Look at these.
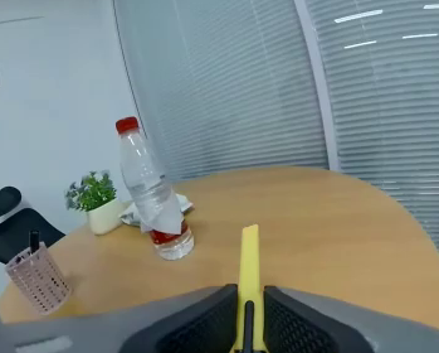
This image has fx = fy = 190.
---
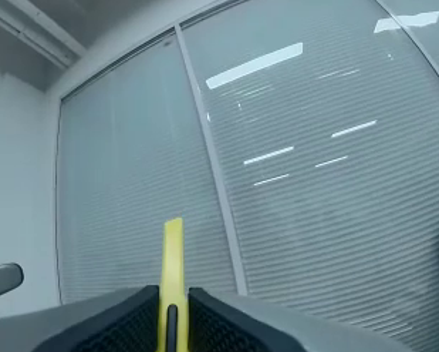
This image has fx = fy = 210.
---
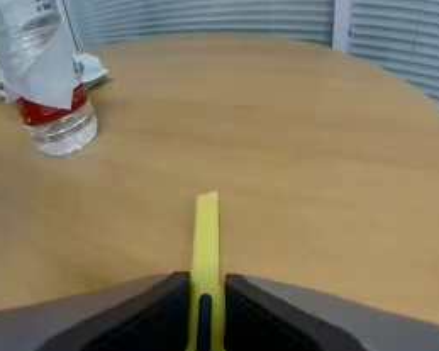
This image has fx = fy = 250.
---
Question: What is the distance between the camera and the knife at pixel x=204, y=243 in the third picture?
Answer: about 0.127 m

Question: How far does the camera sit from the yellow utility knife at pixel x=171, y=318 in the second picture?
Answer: about 0.095 m

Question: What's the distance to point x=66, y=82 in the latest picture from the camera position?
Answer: about 0.178 m

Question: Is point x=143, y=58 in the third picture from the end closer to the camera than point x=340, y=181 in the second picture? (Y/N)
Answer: N

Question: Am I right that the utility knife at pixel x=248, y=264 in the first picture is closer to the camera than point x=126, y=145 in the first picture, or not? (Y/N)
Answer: Y

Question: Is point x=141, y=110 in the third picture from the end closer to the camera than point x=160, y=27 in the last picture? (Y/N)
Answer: N

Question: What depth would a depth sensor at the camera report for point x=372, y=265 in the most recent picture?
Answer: about 0.110 m

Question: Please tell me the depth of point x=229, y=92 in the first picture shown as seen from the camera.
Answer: about 0.744 m

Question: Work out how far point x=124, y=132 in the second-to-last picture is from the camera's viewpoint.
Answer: about 1.051 m

